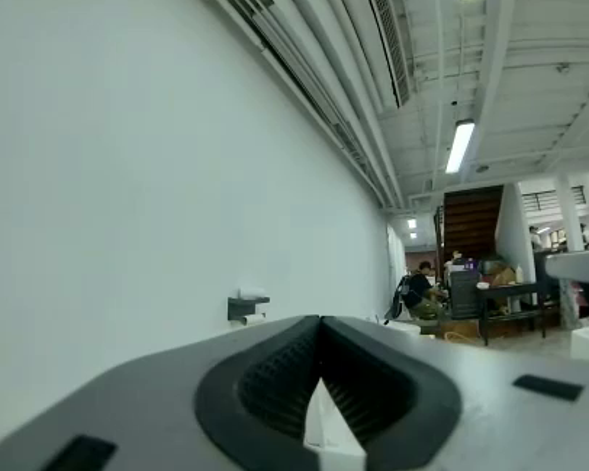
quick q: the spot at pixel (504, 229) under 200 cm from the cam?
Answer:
no
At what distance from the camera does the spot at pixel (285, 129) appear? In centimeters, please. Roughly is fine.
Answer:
139 cm
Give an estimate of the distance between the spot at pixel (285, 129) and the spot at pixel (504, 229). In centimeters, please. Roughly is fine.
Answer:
444 cm
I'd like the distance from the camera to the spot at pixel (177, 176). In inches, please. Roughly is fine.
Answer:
29 in
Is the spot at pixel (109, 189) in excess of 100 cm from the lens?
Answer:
no
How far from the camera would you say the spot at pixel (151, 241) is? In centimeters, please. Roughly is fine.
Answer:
65 cm
